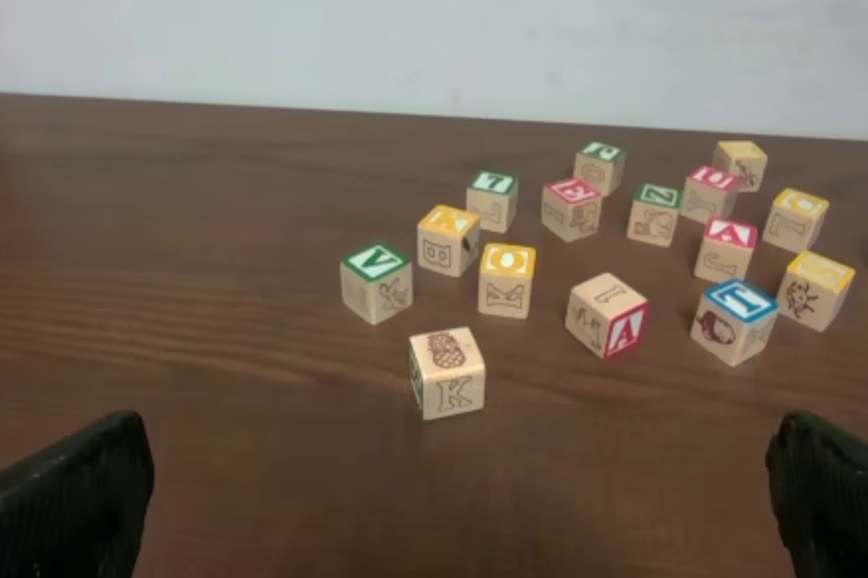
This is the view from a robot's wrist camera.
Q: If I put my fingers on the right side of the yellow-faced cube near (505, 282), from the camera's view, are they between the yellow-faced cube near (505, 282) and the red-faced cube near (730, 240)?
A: yes
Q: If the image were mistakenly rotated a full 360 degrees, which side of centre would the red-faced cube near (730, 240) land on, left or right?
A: right
